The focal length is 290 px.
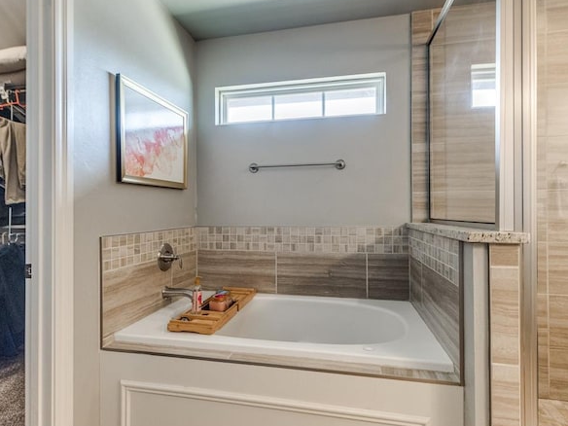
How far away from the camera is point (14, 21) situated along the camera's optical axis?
1466 mm

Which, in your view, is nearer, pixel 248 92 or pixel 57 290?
pixel 57 290

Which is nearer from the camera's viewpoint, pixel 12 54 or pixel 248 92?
pixel 12 54

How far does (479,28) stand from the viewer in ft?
4.27

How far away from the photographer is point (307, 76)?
204 cm

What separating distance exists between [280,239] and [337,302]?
566mm

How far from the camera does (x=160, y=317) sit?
157cm

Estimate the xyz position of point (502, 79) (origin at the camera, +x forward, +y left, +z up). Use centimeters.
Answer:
(108, -79, 49)

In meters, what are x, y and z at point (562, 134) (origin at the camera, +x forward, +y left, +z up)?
(1.27, -1.18, 0.33)

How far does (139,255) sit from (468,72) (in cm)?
188

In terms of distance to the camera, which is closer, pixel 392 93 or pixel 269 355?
pixel 269 355

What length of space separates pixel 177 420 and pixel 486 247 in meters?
1.36

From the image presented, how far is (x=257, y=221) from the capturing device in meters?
2.12

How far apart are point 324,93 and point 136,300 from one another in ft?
5.82

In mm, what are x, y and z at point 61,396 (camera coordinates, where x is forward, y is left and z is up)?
(1117, 853, -702)

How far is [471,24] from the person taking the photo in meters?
1.40

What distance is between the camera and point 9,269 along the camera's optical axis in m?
1.67

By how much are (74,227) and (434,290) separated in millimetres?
1609

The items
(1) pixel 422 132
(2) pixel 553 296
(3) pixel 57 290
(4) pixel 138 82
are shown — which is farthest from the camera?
(1) pixel 422 132

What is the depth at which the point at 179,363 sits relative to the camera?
122 centimetres

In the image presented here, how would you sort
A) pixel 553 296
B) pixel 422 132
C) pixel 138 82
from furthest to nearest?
pixel 422 132 → pixel 138 82 → pixel 553 296

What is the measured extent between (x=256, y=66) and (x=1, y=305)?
2.18m

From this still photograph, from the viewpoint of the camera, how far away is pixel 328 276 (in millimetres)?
2025
